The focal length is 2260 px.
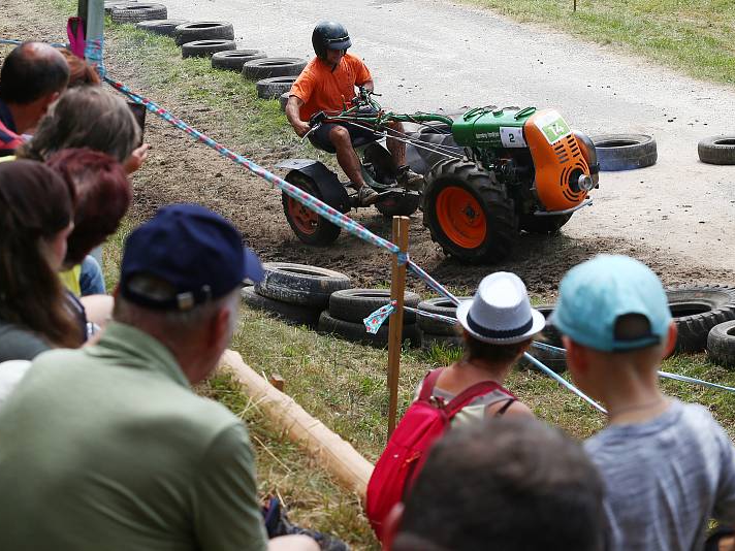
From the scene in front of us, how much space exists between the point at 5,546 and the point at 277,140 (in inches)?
854

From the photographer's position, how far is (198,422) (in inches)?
179

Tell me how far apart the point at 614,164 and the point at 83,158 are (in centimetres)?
1689

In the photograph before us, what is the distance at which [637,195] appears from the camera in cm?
2225

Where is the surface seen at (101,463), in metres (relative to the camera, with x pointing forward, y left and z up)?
(4.48, 0.53, -0.37)

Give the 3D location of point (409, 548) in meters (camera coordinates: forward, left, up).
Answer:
(3.16, -0.06, -0.38)

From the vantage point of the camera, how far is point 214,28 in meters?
35.6

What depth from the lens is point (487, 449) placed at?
10.8 feet

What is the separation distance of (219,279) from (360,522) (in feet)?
13.2

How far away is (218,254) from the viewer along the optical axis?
191 inches

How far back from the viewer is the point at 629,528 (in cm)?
467

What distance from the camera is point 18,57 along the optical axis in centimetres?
1008

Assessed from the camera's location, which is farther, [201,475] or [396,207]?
[396,207]

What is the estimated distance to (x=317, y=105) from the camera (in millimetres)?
20519

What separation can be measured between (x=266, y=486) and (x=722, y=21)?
30.1 m

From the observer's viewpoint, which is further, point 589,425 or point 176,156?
point 176,156

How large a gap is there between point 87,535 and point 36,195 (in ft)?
6.00

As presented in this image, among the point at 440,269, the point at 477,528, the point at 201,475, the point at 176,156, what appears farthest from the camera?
the point at 176,156

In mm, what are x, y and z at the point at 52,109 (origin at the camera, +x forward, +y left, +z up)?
(8492, 1185, 623)

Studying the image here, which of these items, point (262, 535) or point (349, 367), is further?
point (349, 367)

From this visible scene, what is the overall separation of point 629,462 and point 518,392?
9540mm

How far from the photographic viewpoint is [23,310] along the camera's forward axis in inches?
243

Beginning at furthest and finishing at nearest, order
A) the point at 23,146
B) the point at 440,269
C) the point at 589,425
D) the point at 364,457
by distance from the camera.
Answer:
the point at 440,269 → the point at 589,425 → the point at 364,457 → the point at 23,146
